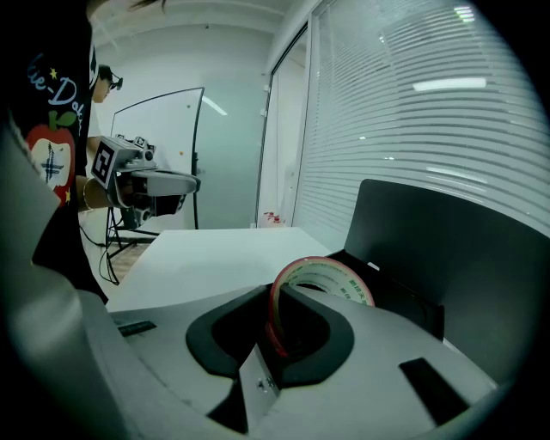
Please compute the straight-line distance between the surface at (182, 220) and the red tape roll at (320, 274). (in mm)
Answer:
1494 mm
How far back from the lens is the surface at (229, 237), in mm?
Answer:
412 mm
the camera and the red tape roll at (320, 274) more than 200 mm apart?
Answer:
No
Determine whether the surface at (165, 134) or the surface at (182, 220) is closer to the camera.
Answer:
The surface at (165, 134)
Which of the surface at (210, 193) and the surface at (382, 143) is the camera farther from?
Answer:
The surface at (210, 193)
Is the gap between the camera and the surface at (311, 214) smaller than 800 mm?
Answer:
Yes
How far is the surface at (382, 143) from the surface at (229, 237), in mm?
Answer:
519 mm
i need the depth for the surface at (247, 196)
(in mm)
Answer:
1416 mm
